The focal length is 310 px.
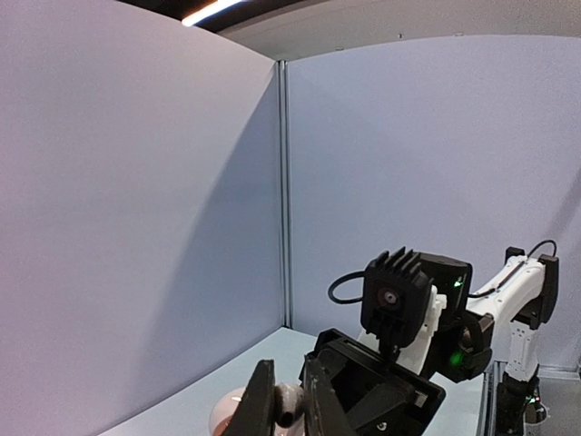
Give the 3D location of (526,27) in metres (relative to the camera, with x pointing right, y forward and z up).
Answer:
(1.681, 1.446, 1.305)

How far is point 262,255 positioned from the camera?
985mm

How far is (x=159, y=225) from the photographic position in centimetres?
65.7

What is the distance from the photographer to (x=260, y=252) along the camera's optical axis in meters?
0.978

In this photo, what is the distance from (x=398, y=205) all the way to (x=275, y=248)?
0.430m

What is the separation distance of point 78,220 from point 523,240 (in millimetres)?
1031

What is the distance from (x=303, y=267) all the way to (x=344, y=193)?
0.302 m

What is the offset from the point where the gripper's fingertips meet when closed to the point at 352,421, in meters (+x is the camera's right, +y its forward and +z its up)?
(0.035, 0.047, -0.060)

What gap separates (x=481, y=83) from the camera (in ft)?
2.172

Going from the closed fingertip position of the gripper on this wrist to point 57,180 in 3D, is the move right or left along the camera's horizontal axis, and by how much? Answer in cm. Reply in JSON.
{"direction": "left", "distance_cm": 41.9}

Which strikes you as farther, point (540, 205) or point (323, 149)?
point (323, 149)

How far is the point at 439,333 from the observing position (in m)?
0.239

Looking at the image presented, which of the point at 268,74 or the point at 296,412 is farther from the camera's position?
the point at 268,74

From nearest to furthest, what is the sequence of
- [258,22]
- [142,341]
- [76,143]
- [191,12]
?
[76,143] → [142,341] → [191,12] → [258,22]

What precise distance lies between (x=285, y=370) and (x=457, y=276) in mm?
716

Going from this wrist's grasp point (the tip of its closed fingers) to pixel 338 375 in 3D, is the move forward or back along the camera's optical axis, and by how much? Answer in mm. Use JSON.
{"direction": "forward", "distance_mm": 80}

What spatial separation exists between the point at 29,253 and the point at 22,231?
0.043 meters

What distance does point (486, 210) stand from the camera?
0.706 m

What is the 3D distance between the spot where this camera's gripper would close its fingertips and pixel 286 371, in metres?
0.809

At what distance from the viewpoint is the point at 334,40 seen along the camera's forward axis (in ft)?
7.636

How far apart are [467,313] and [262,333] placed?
0.840 metres

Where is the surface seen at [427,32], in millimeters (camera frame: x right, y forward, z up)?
(1042, 1885, 1355)

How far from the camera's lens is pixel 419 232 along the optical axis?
2.690 ft

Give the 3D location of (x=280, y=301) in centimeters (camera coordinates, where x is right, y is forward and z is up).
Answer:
(-2.8, 108.0, -31.4)

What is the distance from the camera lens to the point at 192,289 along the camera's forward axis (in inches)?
29.33

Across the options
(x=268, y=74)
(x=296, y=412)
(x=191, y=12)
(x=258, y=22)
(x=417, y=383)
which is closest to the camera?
(x=296, y=412)

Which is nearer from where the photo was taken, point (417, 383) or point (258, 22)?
point (417, 383)
